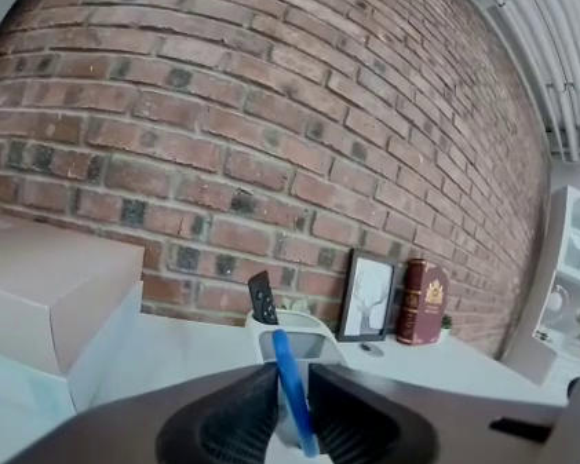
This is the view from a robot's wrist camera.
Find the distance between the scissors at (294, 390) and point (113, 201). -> 37.5 centimeters
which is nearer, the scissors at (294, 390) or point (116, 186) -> the scissors at (294, 390)
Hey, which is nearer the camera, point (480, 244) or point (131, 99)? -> point (131, 99)
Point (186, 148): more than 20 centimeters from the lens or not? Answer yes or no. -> yes
